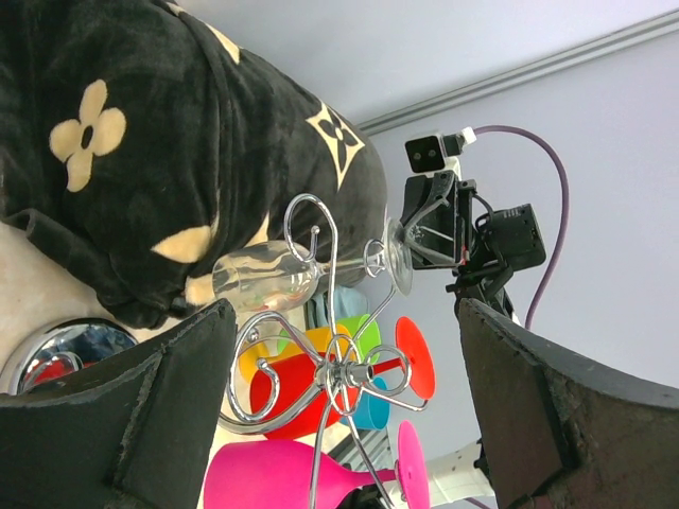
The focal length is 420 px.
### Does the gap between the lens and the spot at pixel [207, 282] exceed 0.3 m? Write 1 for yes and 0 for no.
1

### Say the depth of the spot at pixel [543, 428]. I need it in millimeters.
Roughly 83 mm

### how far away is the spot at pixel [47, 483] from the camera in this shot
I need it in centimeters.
Roughly 6.0 cm

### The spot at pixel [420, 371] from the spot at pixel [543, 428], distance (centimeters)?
Roughly 29.4 cm

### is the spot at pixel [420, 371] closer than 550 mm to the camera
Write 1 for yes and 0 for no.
1

